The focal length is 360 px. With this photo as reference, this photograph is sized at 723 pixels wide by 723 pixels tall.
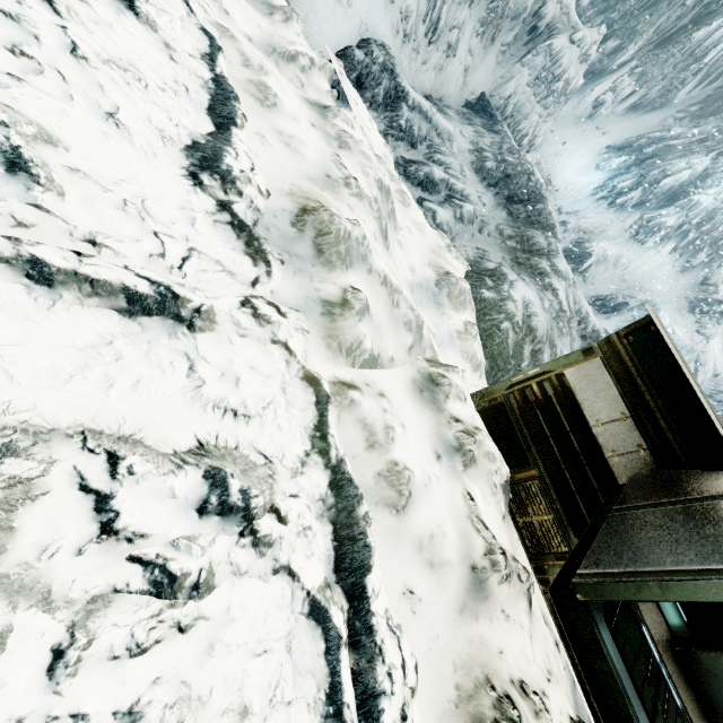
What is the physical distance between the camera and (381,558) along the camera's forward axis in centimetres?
426

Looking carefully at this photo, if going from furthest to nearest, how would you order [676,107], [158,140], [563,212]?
[676,107] → [563,212] → [158,140]

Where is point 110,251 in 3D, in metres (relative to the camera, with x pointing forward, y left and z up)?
(3.24, 2.26, 0.99)

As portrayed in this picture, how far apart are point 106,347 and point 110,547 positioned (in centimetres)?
150

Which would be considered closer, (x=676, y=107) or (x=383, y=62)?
(x=383, y=62)

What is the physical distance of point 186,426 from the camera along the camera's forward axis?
10.4 ft

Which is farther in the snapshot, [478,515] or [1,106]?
[478,515]

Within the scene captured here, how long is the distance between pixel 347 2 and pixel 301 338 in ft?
44.7

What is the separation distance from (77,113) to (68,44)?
2.66 feet

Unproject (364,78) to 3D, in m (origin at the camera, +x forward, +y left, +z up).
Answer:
(12.09, -0.09, 9.47)

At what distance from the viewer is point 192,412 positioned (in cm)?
327

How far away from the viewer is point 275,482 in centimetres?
350

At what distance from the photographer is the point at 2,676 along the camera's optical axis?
173cm

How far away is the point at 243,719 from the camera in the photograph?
99.3 inches

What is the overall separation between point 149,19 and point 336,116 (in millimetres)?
4617

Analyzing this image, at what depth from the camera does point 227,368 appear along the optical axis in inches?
147

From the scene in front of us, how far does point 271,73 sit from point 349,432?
727 cm

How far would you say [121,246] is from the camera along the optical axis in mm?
3322

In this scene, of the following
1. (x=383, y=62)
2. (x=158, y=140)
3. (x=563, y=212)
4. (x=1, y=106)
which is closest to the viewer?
(x=1, y=106)

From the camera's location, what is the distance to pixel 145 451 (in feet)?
9.05

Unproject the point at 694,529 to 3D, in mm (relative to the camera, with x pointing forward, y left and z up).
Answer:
(3344, -3077, -1552)

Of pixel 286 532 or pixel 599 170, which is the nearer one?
pixel 286 532

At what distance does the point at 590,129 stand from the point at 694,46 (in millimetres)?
8037
